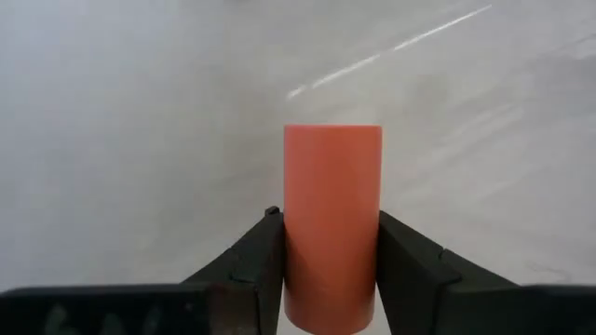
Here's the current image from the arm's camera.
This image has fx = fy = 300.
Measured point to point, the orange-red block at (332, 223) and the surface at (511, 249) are 16.7 cm apart.
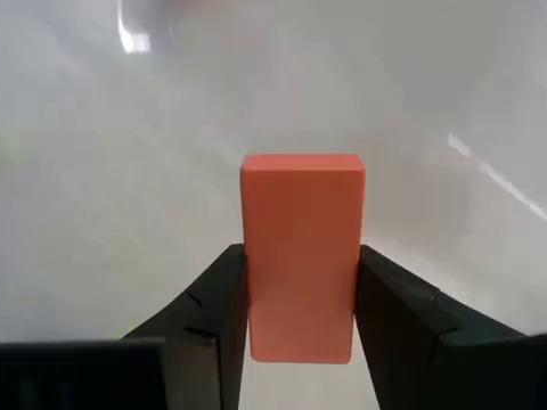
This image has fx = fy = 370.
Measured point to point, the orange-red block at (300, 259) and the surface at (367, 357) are 3.1 cm apart.
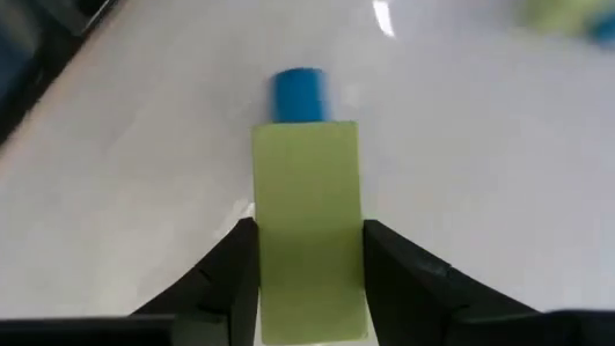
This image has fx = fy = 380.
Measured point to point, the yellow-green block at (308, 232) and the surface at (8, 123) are 21.1 cm apart.
